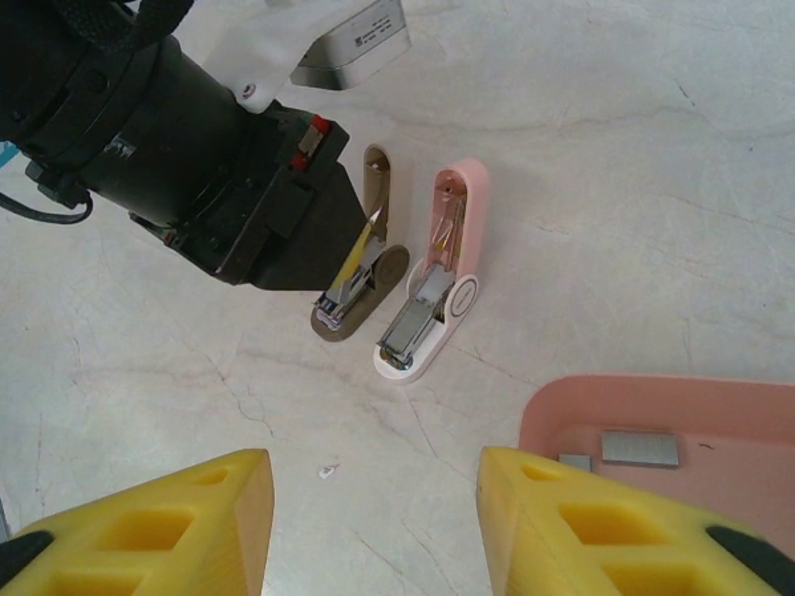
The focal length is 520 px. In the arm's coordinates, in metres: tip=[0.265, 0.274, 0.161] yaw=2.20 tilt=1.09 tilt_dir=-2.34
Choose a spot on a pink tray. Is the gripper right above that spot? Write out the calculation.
Pink tray: at (734, 426)
Where the gripper would land: (490, 562)
Gap right in the image ≈ 0.098 m
Gap up in the image ≈ 0.039 m
Image right, in the arm's axes = (cos(yaw), sin(yaw)) = (cos(2.20), sin(2.20)) = (-0.589, 0.808)
Image up, in the arm's axes = (-sin(yaw), cos(yaw)) = (-0.808, -0.589)
Move = gap right × image right + gap up × image up = 0.098 × (-0.589, 0.808) + 0.039 × (-0.808, -0.589) = (-0.089, 0.056) m
New position = tip + move = (0.265, 0.274) + (-0.089, 0.056) = (0.176, 0.330) m
Length of the move = √((-0.089)² + 0.056²) = 0.105 m
Lined up (within 0.02 m)? 0.105 ≥ 0.02, so no
